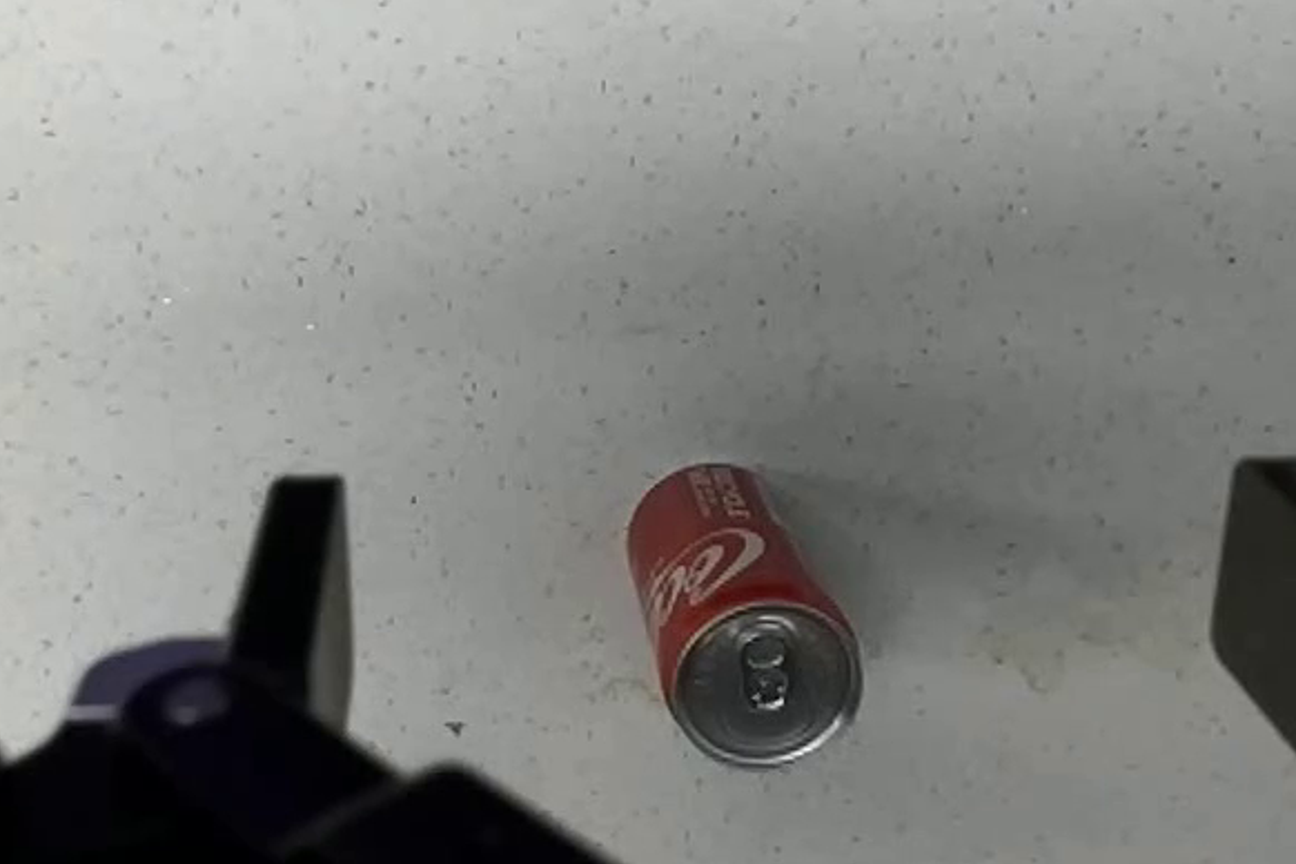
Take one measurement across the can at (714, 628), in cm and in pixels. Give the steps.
True size ≈ 4.9 cm
Edges: (658, 664), (807, 570)
Size in the image = sqrt((807 - 658)^2 + (664 - 570)^2) = 176 px
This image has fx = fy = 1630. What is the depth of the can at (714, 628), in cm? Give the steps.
Depth = focal length * true size / size in the image = 1630 * 4.9 / 176 = 45.4 cm
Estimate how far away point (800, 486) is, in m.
0.55
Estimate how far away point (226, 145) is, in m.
0.51
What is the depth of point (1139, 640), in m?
0.57
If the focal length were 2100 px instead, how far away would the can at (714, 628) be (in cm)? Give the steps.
Depth = focal length * true size / size in the image = 2100 * 4.9 / 176 = 58.5 cm
